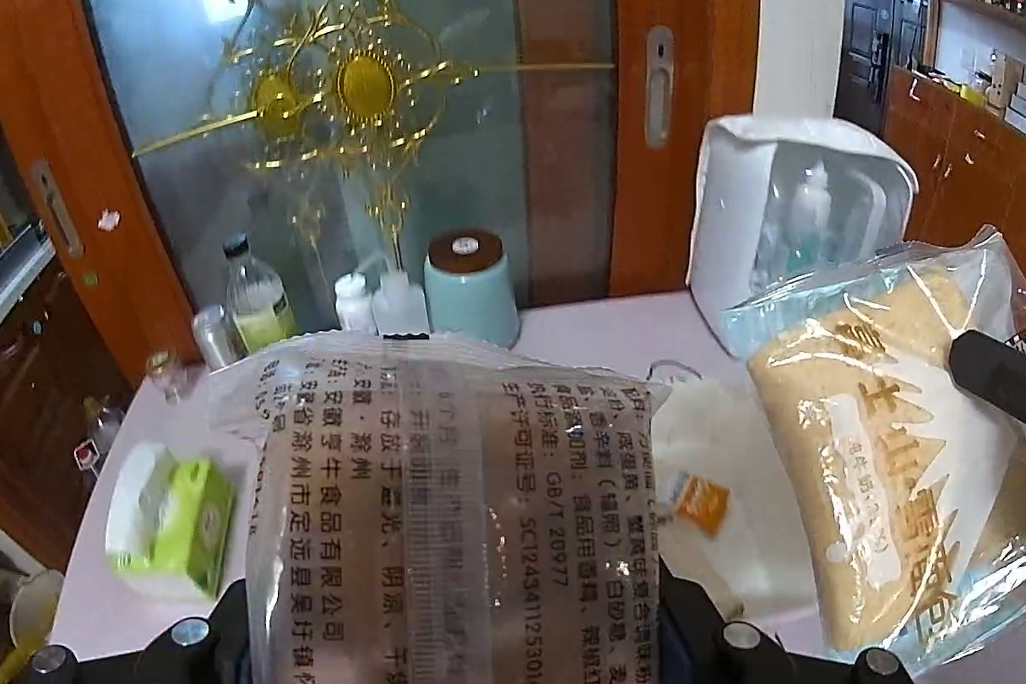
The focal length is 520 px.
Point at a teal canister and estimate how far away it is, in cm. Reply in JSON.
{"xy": [467, 286], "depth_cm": 56.7}
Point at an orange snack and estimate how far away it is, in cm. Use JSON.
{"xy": [700, 502], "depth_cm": 44.7}
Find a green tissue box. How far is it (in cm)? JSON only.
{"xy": [176, 535], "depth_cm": 42.0}
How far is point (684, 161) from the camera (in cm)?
58.7
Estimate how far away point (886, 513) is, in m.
0.115
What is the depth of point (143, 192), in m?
0.529
